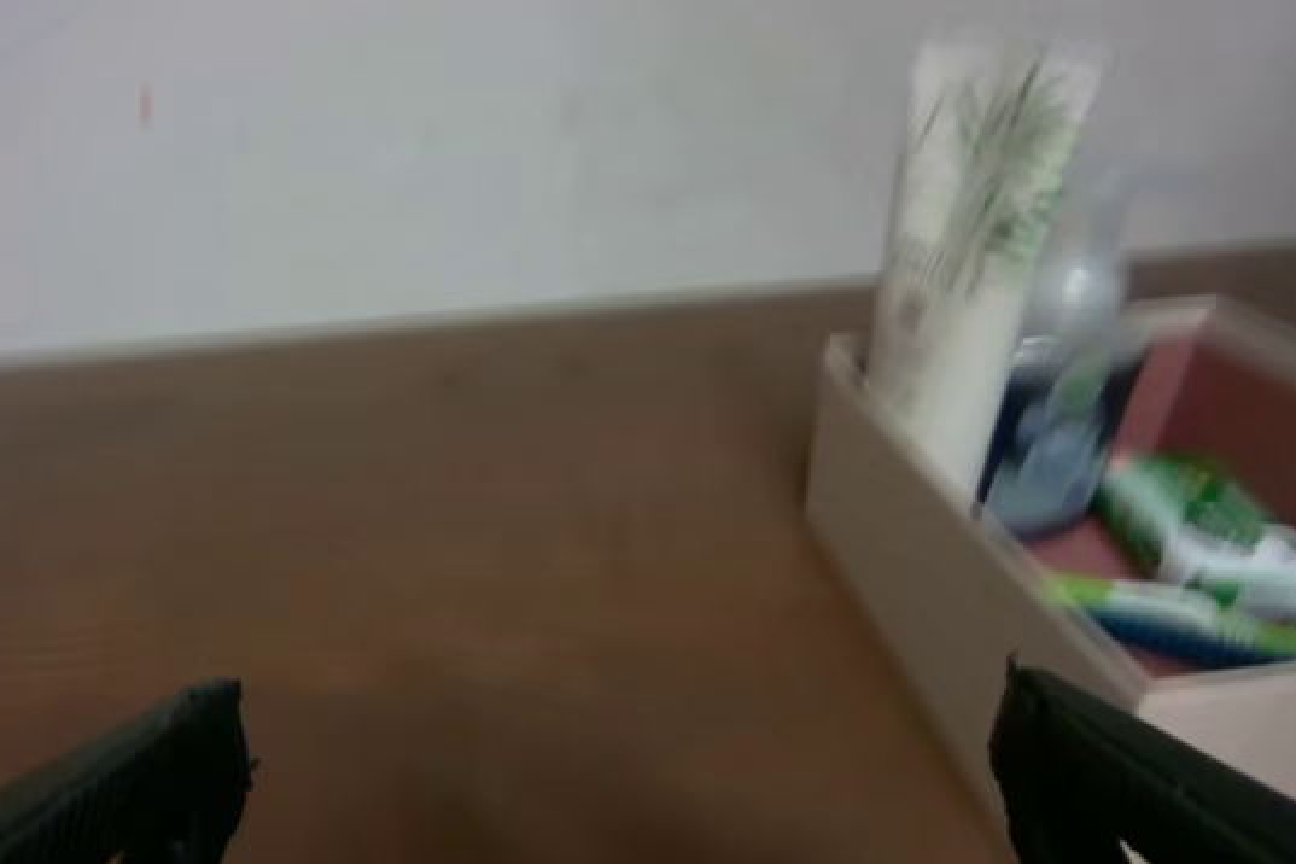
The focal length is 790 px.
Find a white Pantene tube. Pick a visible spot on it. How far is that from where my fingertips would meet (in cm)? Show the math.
Where the fingertips would meet: pixel (595, 713), depth: about 9.5 cm
White Pantene tube: pixel (997, 97), depth: about 23.8 cm
Forward = object depth - fingertip depth = 23.8 - 9.5 = 14.3 cm
Right of the fingertips: about 12.2 cm
Down from the fingertips: about -13.7 cm
Distance = sqrt(forward^2 + right^2 + down^2) = sqrt(14.3^2 + 12.2^2 + (-13.7)^2) = 23.3 cm
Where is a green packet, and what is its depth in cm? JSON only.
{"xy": [1203, 539], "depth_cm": 31.0}
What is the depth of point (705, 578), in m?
0.352
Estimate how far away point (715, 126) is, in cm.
55.2
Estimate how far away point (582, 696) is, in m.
0.299
